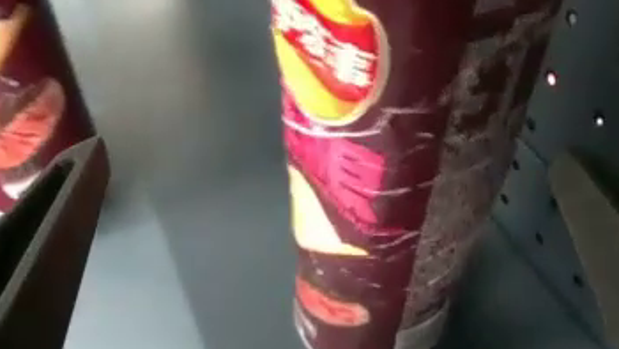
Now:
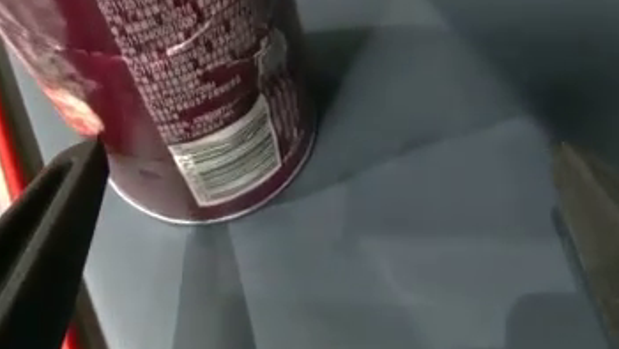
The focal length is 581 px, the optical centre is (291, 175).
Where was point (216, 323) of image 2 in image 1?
out of view
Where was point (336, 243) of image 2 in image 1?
out of view
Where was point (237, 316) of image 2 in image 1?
out of view
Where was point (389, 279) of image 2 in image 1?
out of view
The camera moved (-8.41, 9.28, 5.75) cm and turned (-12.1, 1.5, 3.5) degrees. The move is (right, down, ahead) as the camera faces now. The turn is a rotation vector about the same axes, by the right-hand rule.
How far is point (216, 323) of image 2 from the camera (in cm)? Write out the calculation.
In image 1: out of view, so can't triangulate
Estimated depth ≈ 16.6 cm
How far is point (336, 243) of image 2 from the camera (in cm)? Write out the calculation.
In image 1: out of view, so can't triangulate
Estimated depth ≈ 17.5 cm
